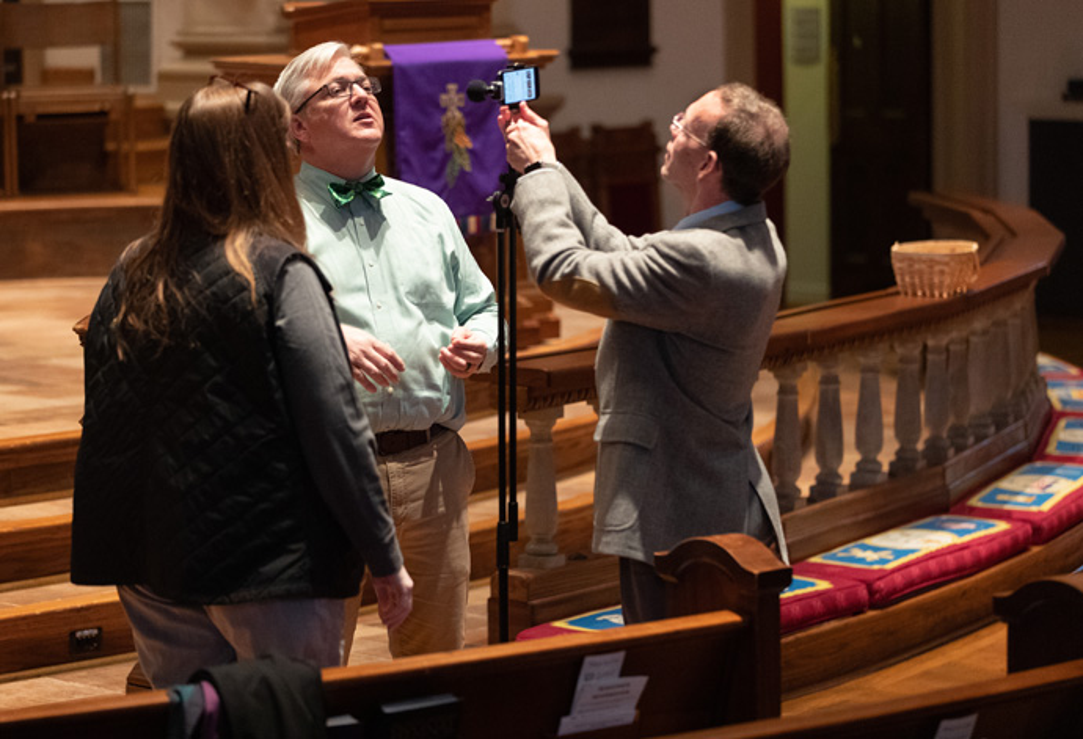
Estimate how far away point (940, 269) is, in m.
10.148
